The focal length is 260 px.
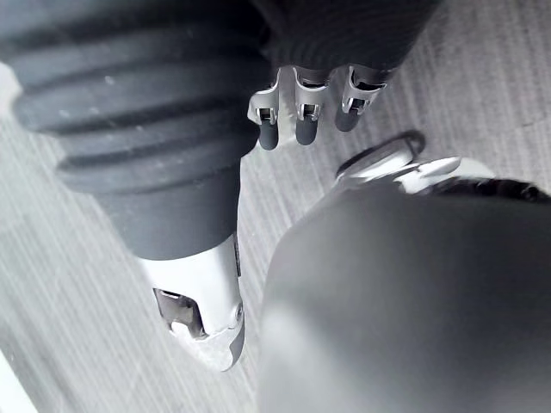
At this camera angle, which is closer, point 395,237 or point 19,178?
point 395,237

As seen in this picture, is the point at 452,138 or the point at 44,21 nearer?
the point at 44,21

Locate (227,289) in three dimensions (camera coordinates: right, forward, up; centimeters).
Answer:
(-1.1, 6.8, -1.9)

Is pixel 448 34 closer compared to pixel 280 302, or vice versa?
pixel 280 302

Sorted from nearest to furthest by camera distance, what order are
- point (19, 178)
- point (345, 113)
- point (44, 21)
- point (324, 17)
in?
point (44, 21)
point (324, 17)
point (345, 113)
point (19, 178)

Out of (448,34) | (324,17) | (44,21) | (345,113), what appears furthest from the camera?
(448,34)

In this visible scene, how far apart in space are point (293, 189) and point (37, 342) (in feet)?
4.356

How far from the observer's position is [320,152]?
0.615 m

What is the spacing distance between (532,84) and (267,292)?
698 mm

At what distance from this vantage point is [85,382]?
42.35 inches

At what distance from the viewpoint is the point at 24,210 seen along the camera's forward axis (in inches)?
37.67

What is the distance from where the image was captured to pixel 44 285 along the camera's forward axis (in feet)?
3.324

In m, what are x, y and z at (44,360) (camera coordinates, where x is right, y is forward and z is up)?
(-0.998, 1.132, -0.641)

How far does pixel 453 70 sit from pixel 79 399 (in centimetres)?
173.2

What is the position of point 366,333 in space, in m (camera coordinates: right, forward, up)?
(0.020, 0.055, -0.025)

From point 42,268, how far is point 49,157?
0.438 metres

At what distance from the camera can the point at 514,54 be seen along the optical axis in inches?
19.03

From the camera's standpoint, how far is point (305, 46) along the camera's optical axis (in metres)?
0.066

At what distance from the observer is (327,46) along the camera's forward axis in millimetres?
69

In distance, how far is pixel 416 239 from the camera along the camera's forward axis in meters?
0.064

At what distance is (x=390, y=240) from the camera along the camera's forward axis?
67 millimetres

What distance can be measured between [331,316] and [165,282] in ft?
0.134

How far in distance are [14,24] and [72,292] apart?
1200 millimetres
